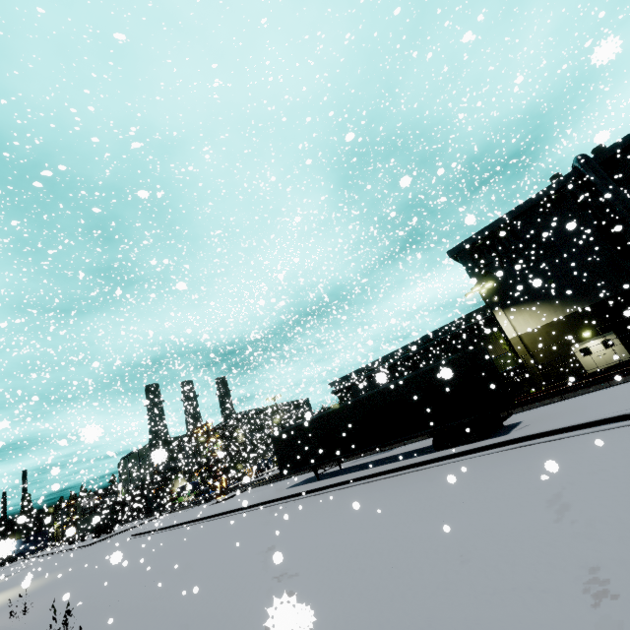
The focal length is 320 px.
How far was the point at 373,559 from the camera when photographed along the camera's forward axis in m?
6.35

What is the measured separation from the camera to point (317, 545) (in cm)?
845

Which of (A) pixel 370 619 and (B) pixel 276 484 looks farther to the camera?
(B) pixel 276 484

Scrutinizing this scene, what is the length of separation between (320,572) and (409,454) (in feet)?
38.0

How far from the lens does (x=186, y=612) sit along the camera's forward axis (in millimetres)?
7148

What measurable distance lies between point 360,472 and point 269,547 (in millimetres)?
7809

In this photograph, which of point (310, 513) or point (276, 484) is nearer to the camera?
point (310, 513)

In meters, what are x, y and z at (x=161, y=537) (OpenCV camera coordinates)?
(-10.73, 15.63, 22.08)

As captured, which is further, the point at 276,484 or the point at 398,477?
the point at 276,484

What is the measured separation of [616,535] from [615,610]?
5.30ft

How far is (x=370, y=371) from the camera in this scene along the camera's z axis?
50.4m

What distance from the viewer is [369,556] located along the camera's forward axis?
657cm

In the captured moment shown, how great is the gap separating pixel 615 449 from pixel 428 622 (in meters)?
6.86

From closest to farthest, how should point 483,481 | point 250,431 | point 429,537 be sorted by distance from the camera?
point 429,537 → point 483,481 → point 250,431

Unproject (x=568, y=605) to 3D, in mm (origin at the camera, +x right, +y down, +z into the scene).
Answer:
(2757, 3163, 3426)

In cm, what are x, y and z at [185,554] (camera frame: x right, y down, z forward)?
(-557, 1031, 1355)

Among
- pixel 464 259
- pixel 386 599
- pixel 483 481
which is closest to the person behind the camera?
pixel 386 599

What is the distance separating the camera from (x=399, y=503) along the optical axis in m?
9.63

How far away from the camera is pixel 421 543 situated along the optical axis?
6293 mm

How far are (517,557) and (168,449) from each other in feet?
293

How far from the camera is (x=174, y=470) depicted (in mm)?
77438

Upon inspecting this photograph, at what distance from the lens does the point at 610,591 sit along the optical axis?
343cm

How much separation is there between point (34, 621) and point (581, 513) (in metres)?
17.7
